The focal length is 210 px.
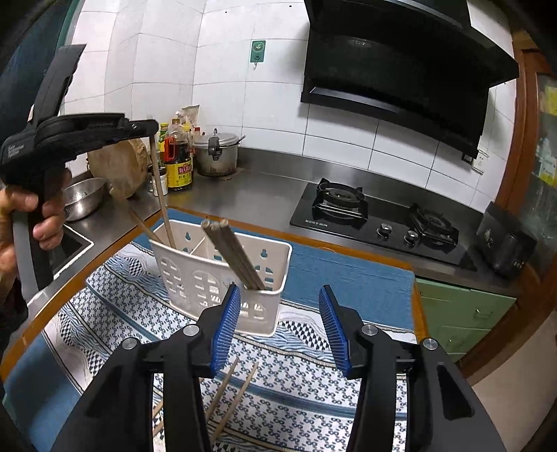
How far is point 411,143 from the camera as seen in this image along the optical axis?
0.802 metres

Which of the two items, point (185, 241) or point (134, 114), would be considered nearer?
point (185, 241)

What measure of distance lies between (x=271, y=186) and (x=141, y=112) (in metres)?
0.688

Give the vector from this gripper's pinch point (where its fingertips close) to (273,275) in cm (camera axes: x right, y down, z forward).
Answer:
(-0.7, 1.9, 17.8)

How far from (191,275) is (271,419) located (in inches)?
8.68

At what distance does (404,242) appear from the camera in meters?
0.643

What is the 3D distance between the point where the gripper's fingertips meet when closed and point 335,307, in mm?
39

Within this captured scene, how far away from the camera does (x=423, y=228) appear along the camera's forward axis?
707 mm

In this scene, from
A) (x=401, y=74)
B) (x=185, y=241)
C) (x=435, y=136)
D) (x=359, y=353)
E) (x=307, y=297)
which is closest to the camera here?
(x=359, y=353)

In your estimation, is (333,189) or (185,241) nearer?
(185,241)

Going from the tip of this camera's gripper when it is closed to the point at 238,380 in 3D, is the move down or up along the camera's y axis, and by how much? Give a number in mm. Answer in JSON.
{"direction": "down", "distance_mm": 163}

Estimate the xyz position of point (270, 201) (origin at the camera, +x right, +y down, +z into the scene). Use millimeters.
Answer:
(-27, -128, 781)

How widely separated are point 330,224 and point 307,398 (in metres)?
0.548

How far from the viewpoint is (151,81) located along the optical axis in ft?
2.102

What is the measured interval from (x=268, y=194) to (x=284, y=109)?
45.2cm

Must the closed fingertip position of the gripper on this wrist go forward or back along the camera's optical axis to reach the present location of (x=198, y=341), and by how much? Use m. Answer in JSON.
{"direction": "back", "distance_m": 0.054}

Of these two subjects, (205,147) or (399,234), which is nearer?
(399,234)

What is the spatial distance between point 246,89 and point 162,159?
54.4 centimetres

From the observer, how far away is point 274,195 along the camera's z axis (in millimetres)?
834

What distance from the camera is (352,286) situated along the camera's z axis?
0.411m

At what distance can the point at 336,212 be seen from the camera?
2.461 feet

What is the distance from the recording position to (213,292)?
0.270 m

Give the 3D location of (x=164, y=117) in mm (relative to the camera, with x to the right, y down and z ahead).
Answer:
(-548, -581, 819)

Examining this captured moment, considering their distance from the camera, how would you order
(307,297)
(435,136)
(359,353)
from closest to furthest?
(359,353)
(307,297)
(435,136)

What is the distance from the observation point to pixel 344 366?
6.8 centimetres

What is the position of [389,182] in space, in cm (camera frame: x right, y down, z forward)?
(53.6, -26.4, 91.1)

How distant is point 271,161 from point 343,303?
0.838 meters
